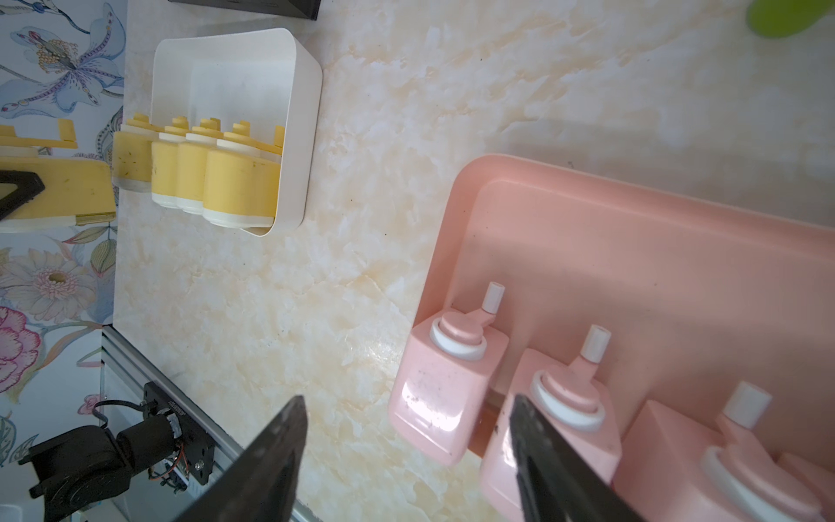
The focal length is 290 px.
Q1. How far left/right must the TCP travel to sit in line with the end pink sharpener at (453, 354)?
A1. Right by 2.5 centimeters

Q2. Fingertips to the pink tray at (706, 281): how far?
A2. 19.3 centimeters

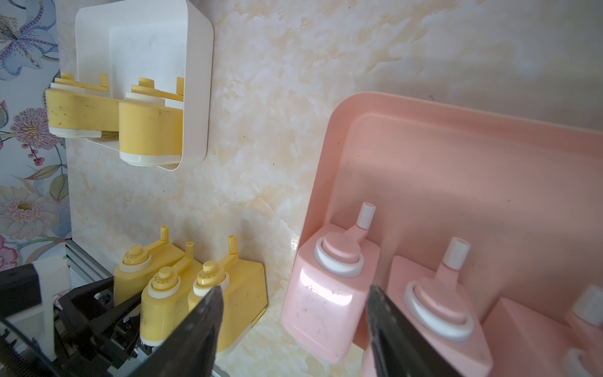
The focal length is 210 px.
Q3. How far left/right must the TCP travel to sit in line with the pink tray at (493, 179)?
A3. Right by 14.3 centimeters

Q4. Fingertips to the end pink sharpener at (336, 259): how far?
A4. 5.3 centimeters

